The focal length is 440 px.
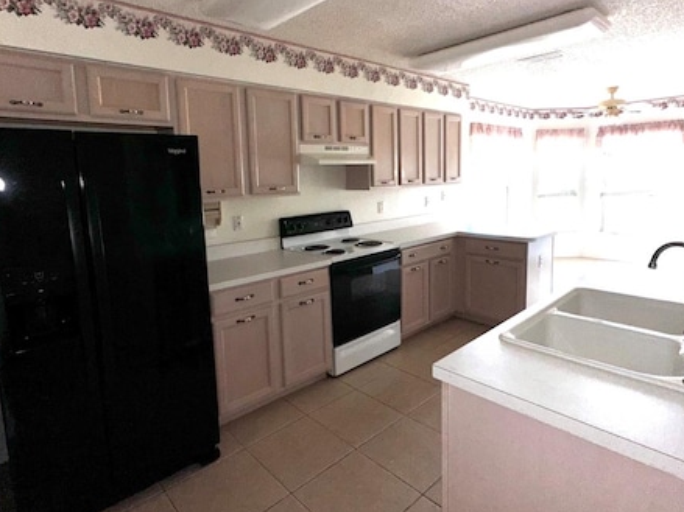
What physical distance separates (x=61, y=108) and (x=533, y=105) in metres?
6.19

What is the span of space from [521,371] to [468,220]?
14.9 feet

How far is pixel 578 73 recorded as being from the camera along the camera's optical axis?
4.50 metres

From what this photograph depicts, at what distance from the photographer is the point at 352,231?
4130 mm

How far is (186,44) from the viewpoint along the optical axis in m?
2.68

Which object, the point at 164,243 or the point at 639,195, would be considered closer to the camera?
the point at 164,243

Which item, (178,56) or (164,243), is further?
(178,56)

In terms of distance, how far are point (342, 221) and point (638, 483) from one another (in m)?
3.09

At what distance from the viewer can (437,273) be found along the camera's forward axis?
418 centimetres

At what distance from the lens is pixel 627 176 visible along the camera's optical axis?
648 centimetres

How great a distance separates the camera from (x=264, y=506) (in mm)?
2009

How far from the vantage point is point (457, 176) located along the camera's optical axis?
4.84 meters

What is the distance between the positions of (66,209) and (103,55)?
3.51 ft

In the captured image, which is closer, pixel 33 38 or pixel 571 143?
pixel 33 38

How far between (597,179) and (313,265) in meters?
5.60

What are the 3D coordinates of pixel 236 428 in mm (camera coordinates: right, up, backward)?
(-643, -1049, -2640)

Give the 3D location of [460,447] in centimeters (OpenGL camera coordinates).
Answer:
(36, -58, -133)

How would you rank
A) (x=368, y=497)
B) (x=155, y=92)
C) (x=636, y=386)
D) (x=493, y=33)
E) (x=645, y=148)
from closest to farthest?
1. (x=636, y=386)
2. (x=368, y=497)
3. (x=155, y=92)
4. (x=493, y=33)
5. (x=645, y=148)

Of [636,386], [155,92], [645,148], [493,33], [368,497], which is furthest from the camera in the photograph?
[645,148]

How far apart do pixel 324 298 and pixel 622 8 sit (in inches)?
101

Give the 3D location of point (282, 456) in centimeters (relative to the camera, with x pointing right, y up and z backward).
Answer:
(-32, -109, -237)

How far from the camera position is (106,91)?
235 centimetres

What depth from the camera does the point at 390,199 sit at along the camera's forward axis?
4.50 m
